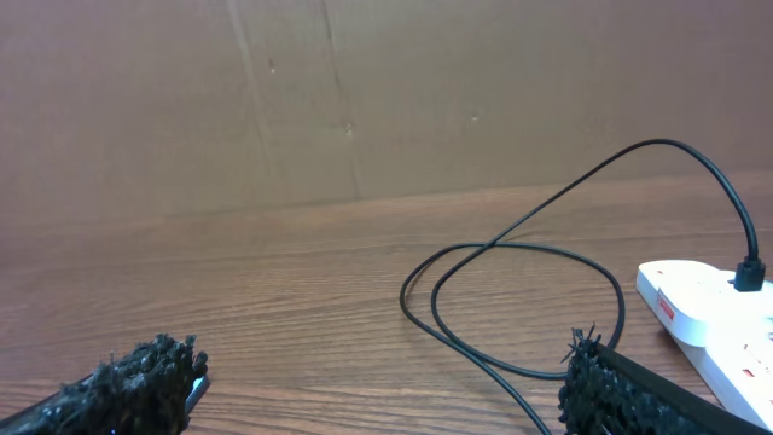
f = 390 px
Sideways move to line up with the charger located at (x=492, y=243), please. In cm, please. -> 12.8 cm to the right.
Please say if the plug located at (x=753, y=277) is on the left or right of the tool. -> Right.
How far must the fingertips go to be at the socket located at (x=708, y=317)? In cm, please. -> 27.0 cm.
How far must I push the gripper forward so the fingertips line up with the charger located at (x=492, y=243)? In cm, please. -> 34.2 cm.
